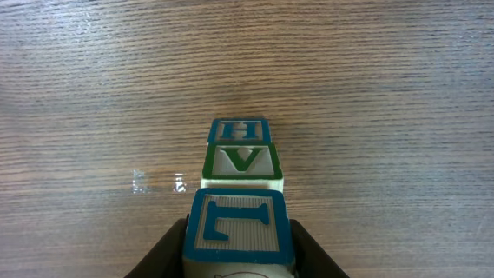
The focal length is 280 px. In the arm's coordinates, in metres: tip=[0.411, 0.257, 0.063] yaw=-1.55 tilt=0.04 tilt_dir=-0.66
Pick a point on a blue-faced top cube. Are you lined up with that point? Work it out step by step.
Blue-faced top cube: at (242, 129)
Going straight down, the gripper lands at: (236, 141)
Error right in the picture ≈ 0.002 m
Error up in the picture ≈ 0.017 m
Picture right, in the arm's axes = (cos(yaw), sin(yaw)) = (cos(-1.55), sin(-1.55)) = (0.021, -1.000)
Picture up, in the arm's axes = (-sin(yaw), cos(yaw)) = (1.000, 0.021)
Move = error right × picture right + error up × picture up = 0.002 × (0.021, -1.000) + 0.017 × (1.000, 0.021) = (0.017, -0.002) m
Goal = tip + move = (0.411, 0.257) + (0.017, -0.002) = (0.428, 0.255) m
Distance to move = √(0.017² + (-0.002)²) = 0.017 m
Lined up (within 0.02 m)? 0.017 < 0.02, so yes
